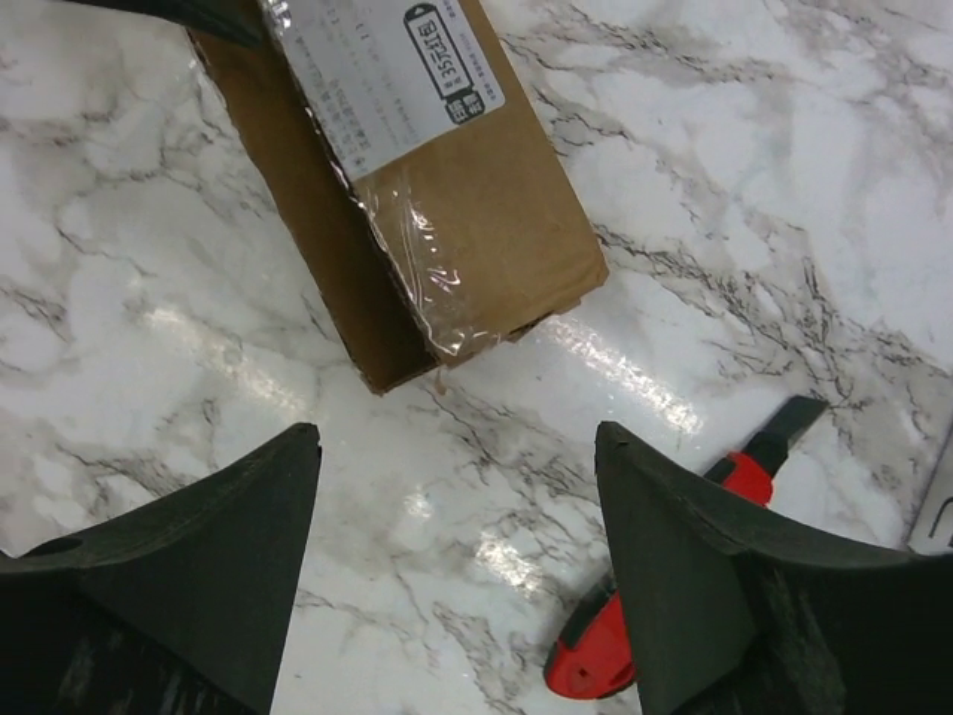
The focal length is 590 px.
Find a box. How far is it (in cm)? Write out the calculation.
Pixel: (432, 212)
Edges: (283, 219), (526, 98)
Span in pixels = √((526 − 283)² + (219 − 98)²) = 271 px
Real span ≈ 9.9 cm
Distance = focal length × real span ÷ span in pixels = 590 × 9.9 ÷ 271 = 21.6 cm
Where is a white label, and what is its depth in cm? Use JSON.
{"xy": [392, 73], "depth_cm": 20.6}
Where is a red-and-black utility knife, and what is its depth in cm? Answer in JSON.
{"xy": [590, 666], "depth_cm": 26.9}
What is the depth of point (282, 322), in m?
0.287
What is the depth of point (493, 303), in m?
0.209
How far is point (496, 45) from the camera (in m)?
0.208
